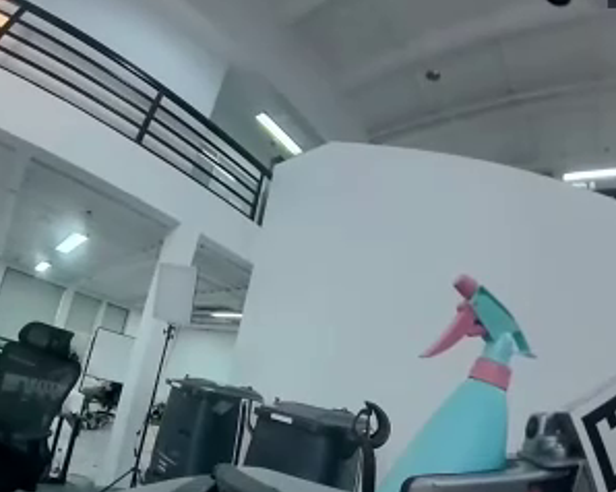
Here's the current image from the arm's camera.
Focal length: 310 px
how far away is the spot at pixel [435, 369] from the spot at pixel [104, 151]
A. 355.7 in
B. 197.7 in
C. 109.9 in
C.
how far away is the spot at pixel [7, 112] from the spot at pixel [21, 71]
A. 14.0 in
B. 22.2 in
B.
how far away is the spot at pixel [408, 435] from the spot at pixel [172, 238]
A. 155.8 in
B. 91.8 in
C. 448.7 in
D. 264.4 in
B.
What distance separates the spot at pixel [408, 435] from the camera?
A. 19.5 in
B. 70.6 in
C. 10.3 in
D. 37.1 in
B.
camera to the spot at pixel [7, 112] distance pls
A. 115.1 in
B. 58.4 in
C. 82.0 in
B.
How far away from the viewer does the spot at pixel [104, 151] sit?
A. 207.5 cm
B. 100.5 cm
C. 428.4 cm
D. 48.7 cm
A.
